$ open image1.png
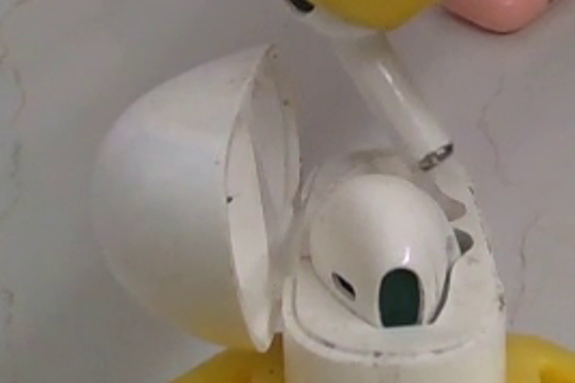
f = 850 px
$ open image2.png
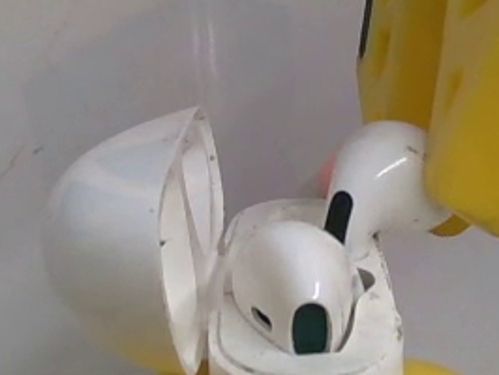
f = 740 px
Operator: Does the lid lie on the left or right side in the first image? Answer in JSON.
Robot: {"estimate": "left"}
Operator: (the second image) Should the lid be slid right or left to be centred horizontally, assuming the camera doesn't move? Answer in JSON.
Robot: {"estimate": "right"}
